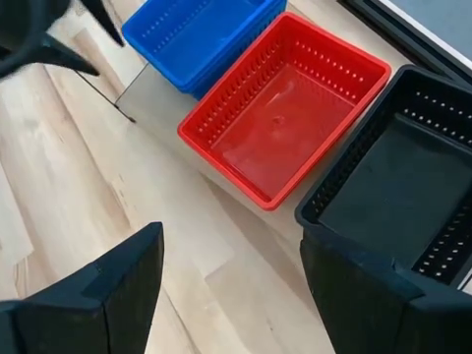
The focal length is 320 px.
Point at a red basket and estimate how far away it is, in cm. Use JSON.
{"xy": [264, 126], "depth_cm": 34.3}
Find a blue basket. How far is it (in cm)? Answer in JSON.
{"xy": [192, 34], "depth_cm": 39.9}
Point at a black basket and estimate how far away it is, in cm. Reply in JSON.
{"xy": [417, 193], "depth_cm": 28.1}
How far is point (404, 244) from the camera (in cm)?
27.3
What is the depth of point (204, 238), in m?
0.385
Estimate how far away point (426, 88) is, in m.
0.261
